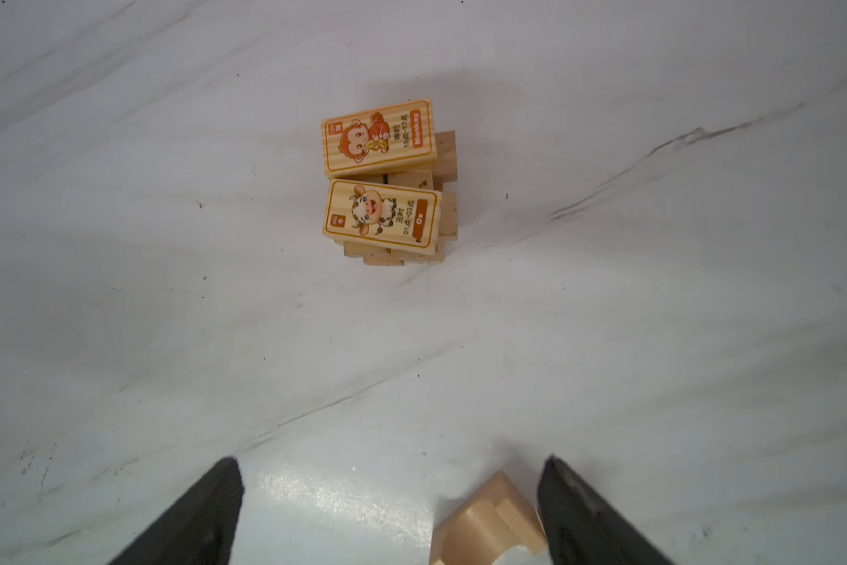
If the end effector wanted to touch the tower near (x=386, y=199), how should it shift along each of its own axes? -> 0.2 cm to the right / 4.0 cm up / 11.5 cm forward
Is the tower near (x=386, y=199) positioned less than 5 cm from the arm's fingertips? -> no
